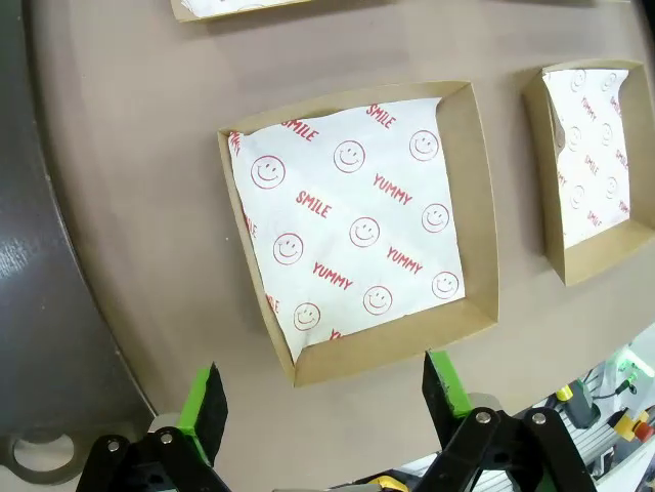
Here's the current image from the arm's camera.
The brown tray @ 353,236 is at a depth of 0.214 m.
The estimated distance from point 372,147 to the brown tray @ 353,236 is 0.052 m.
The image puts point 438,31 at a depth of 0.189 m.
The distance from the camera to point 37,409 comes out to 0.206 m.
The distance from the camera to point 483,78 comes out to 0.201 m.
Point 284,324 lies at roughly 0.209 m from the camera.
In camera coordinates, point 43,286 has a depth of 0.186 m.
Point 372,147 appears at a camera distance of 0.201 m.
